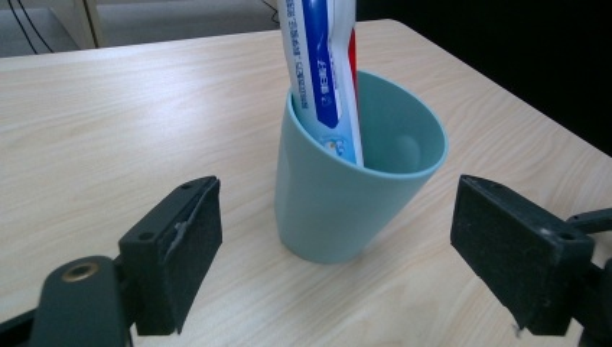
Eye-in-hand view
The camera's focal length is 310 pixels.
Query: How far into the scene is the cup at (339, 195), counting from the camera, in cm? Round it. Number only.
Result: 15
Query: If I'm looking through this camera, how far away is point (556, 295), in cm? Round it. Number only.
Result: 6
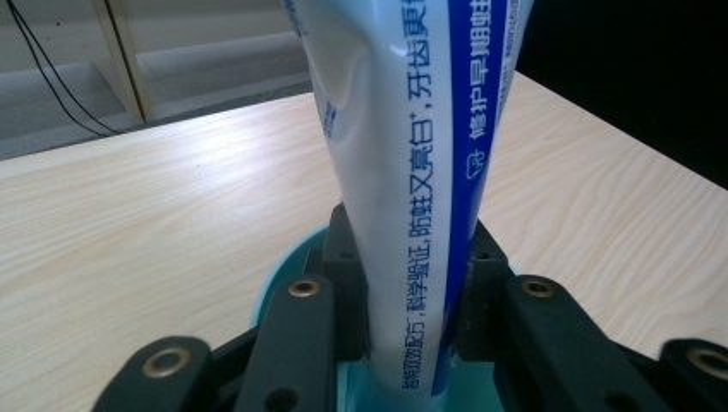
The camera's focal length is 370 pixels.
Query: How far into the scene is point (354, 179), counting from the camera, in cm? Round it. Number only.
Result: 7
Query: If I'm looking through this camera, how far away is point (613, 227), in cm? Round it. Number only.
Result: 30
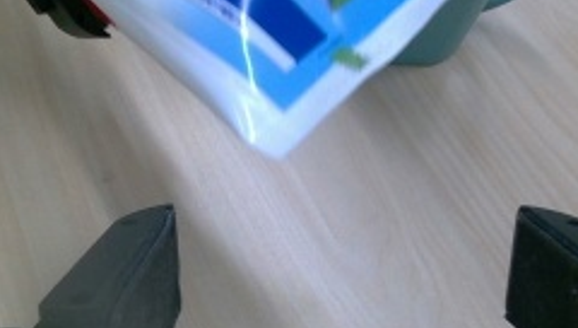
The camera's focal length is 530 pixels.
Query: How far into the scene is point (434, 102), counting from the camera, in cm? Round it. Number only.
Result: 28
Query: If I'm looking through this camera, how far away is the tube at (270, 27), in cm? Round it. Number only.
Result: 11
